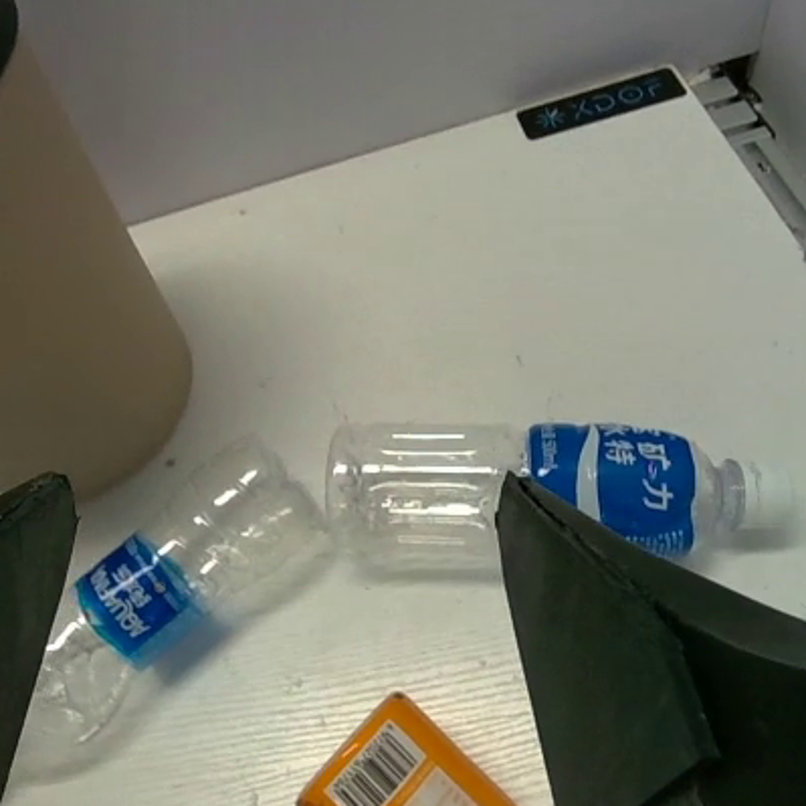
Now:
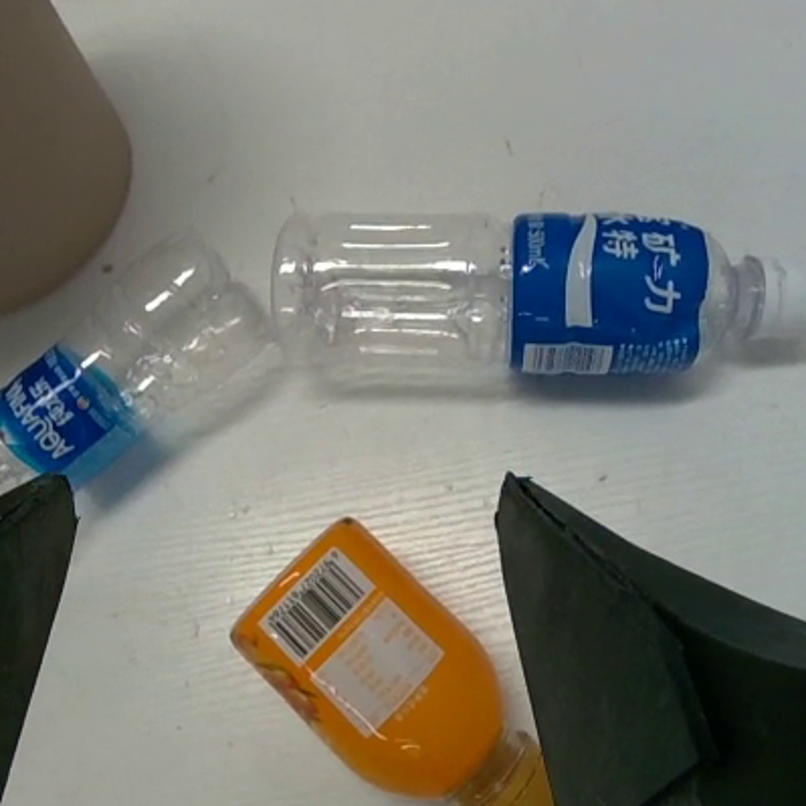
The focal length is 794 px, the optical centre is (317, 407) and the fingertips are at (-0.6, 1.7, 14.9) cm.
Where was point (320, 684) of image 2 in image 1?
out of view
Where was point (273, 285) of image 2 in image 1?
[327, 485]
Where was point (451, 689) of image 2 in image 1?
out of view
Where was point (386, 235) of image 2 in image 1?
[423, 443]
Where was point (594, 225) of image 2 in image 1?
[597, 435]
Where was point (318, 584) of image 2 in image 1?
[377, 754]
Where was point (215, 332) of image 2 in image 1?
[269, 520]
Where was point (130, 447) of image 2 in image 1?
[196, 626]
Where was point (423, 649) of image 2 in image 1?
out of view
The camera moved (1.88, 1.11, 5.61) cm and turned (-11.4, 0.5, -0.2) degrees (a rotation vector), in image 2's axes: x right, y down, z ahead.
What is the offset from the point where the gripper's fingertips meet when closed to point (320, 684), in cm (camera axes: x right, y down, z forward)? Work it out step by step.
Same point in image 1: out of view, so can't triangulate
Depth by eye ≈ 25.7 cm
Right of the camera = (x − centre x) × depth ÷ focal length = (320 − 317) × 25.7 ÷ 794 = 0.1 cm
Down from the camera = (y − centre y) × depth ÷ focal length = (684 − 407) × 25.7 ÷ 794 = 9.0 cm
From the fingertips = (right, down, depth) − fingertips = (0.1, 9.0, 25.7) − (-0.6, 1.7, 14.9) = (0.7, 7.3, 10.8) cm
Between the fingers? no
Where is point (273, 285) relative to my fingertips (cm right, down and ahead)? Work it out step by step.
Same point in image 1: (327, 485)
Lens distortion: small
Without the rotation = (327, 485) rotated by (11.4, -0.5, 0.2) degrees = (320, 327)
Disparity in x = 320 − 273 = 47 px
Pixels from centre = 320 − 317 = 3 px
Depth = (focal length × move right − pixels from centre × move ahead) ÷ disparity = (794 × 1.88 − 3 × 5.61) ÷ 47 = (1492.72 − 16.83) ÷ 47 = 1475.89 ÷ 47 = 31.4 cm
Right of the camera = (x − centre x) × depth ÷ focal length = (273 − 317) × 31.4 ÷ 794 = -1.7 cm
Down from the camera = (y − centre y) × depth ÷ focal length = (285 − 407) × 31.4 ÷ 794 = -4.8 cm
From the fingertips = (right, down, depth) − fingertips = (-1.7, -4.8, 31.4) − (-0.6, 1.7, 14.9) = (-1.1, -6.5, 16.5) cm
Between the fingers? no
